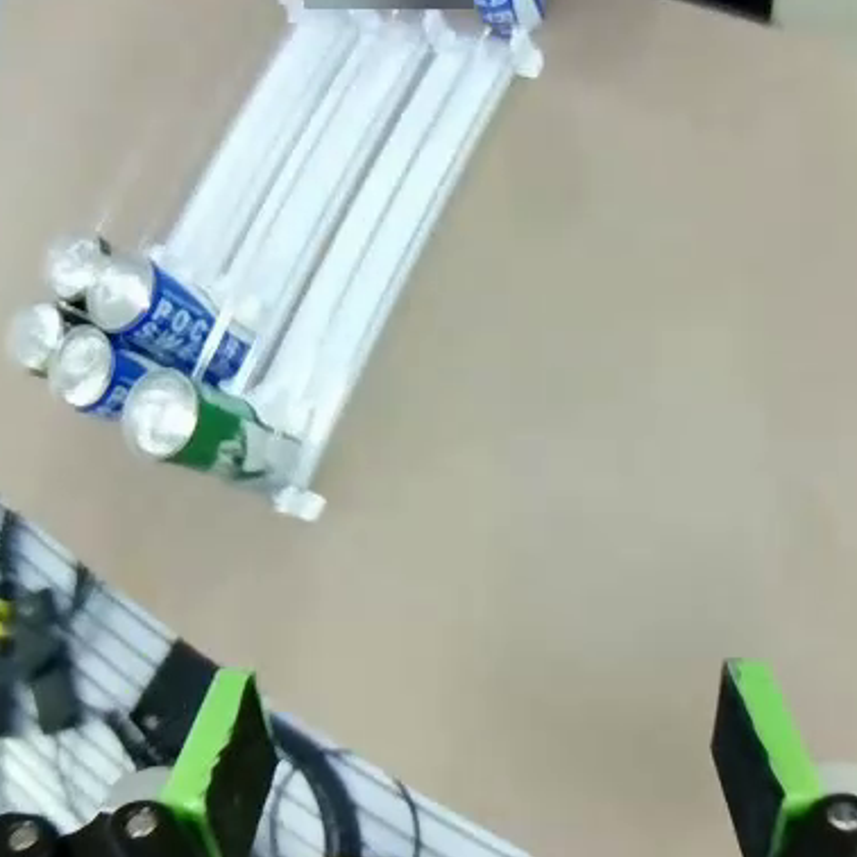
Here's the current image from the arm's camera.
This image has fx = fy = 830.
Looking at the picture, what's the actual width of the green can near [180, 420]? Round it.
2 in, roughly.
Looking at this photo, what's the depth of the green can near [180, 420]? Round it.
It's 17 in away.
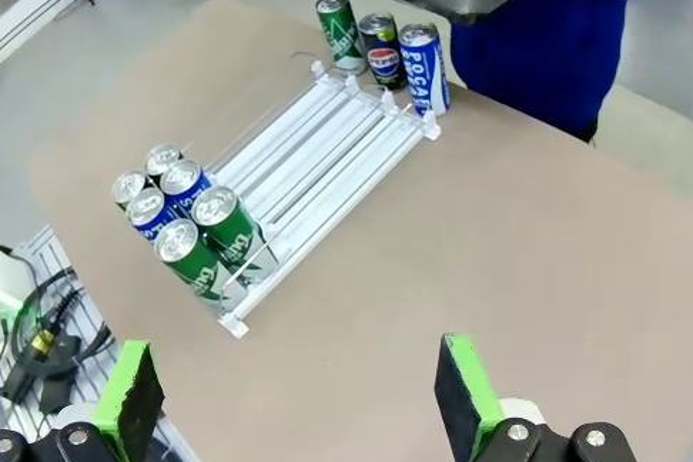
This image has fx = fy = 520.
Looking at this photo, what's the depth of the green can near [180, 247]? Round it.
It's 20 in away.
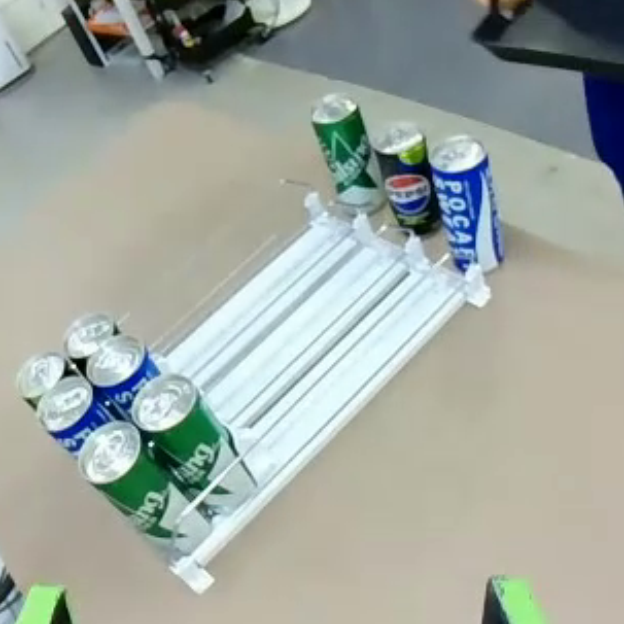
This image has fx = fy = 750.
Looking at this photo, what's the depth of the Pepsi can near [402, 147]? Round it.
It's 27 in away.
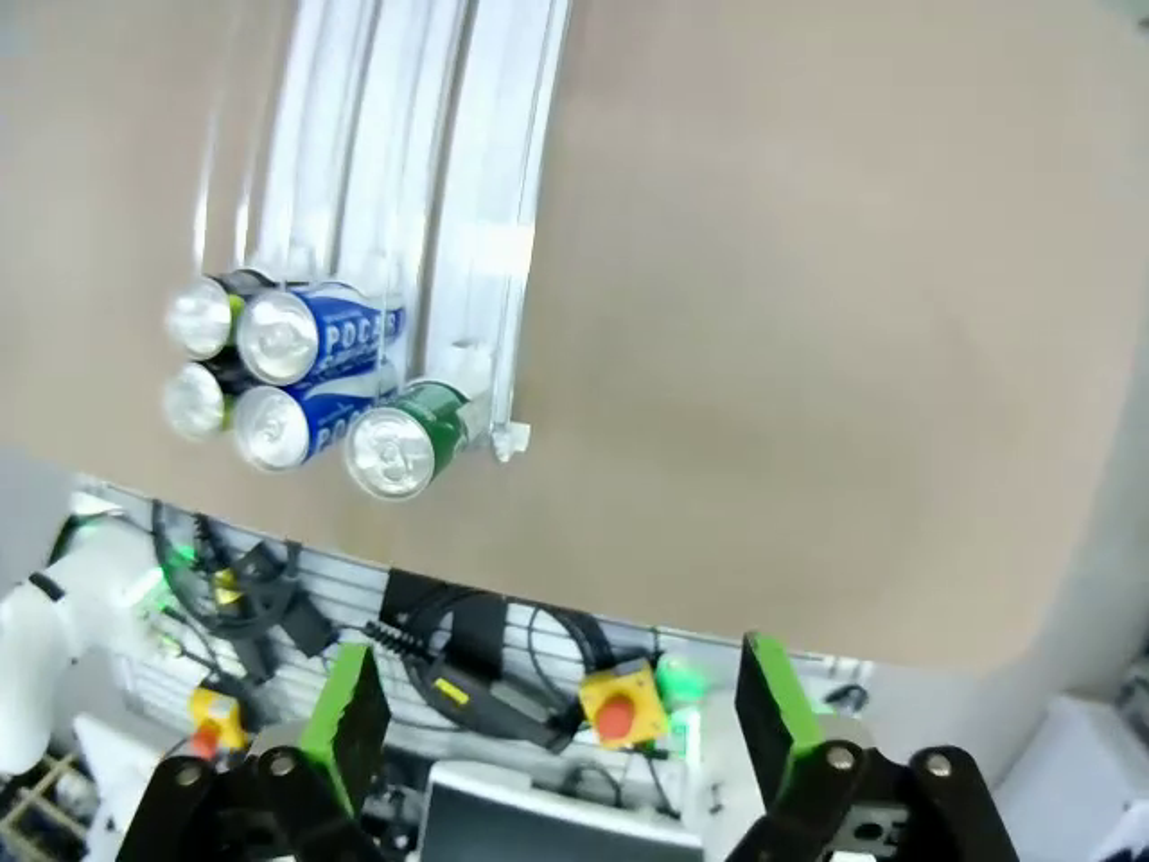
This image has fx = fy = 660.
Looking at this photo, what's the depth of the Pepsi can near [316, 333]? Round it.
It's 13 in away.
